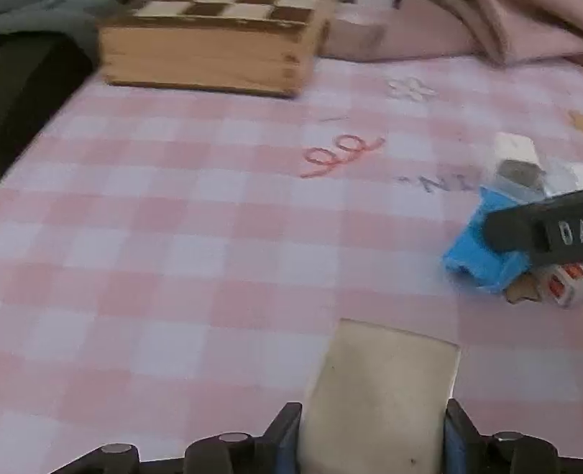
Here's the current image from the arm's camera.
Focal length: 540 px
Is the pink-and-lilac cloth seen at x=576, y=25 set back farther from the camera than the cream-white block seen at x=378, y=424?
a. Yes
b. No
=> a
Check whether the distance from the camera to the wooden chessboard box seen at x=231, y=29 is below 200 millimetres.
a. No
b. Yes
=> a
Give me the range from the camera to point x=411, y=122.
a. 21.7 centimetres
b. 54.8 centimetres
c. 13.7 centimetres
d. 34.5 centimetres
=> d
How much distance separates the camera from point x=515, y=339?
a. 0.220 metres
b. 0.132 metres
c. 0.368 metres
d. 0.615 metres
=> a
